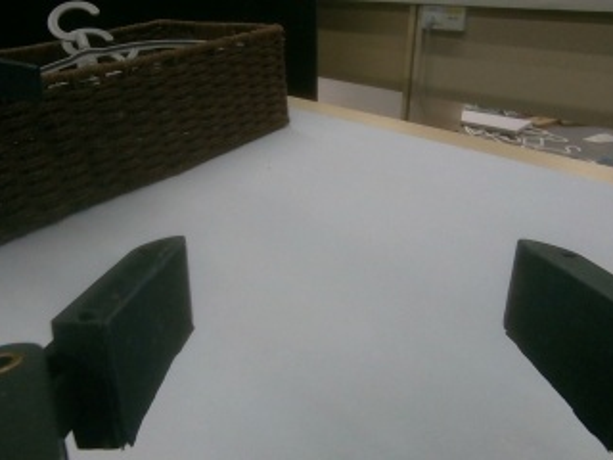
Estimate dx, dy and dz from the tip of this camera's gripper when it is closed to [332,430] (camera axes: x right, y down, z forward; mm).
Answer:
(3, 93, 93)

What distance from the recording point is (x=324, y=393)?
0.223m

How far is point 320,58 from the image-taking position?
212.9cm

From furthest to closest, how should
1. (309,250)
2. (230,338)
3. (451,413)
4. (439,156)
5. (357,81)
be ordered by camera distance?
1. (357,81)
2. (439,156)
3. (309,250)
4. (230,338)
5. (451,413)

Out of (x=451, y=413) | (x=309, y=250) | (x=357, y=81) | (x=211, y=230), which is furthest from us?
(x=357, y=81)

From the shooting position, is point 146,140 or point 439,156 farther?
point 439,156

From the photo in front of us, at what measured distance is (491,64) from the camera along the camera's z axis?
160.0 centimetres

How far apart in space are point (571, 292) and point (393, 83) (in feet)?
6.524

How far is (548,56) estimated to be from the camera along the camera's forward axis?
4.796ft

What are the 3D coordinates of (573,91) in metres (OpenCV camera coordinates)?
(0.951, -0.495, 1.463)

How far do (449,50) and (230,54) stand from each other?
1486 mm

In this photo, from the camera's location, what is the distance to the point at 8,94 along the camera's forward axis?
27.8 cm

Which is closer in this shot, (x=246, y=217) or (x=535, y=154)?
(x=246, y=217)

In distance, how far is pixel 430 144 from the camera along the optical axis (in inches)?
19.67

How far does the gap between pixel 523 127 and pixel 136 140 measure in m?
2.428

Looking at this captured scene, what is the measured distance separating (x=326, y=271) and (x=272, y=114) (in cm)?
30.0

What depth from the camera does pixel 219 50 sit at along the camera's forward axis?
1.474ft

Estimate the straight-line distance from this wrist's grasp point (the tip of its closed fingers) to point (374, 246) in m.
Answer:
0.225

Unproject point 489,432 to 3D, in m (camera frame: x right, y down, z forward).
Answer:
(0.089, 0.098, 0.201)

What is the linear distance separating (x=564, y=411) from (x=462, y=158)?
1.029 ft

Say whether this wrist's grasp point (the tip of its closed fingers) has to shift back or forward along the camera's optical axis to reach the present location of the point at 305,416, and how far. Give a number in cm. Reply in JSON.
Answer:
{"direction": "forward", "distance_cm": 10.0}

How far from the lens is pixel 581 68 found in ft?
4.646

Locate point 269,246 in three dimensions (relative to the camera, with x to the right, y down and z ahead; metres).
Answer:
(-0.030, 0.013, 0.338)

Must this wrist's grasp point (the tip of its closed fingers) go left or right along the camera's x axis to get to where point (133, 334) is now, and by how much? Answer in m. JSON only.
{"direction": "left", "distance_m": 0.040}

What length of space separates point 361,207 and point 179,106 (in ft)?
0.719

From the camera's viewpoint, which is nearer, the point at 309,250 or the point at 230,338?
the point at 230,338

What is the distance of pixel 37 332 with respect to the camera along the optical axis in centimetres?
26.8
